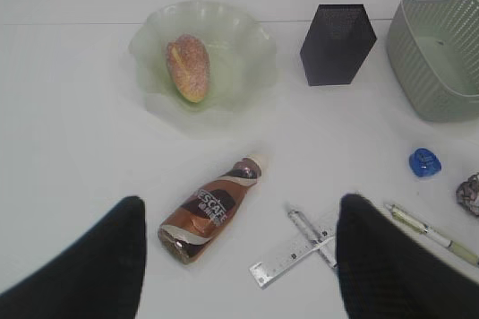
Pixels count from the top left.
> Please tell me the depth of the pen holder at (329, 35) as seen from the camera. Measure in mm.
Close to 622 millimetres.
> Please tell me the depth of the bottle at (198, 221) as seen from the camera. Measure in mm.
Close to 502 millimetres.
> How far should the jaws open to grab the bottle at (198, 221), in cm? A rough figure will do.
I'd put it at 5 centimetres.
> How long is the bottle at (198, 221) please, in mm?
Around 165 millimetres, longest side.
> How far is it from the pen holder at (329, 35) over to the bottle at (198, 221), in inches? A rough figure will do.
Estimated: 12 inches.
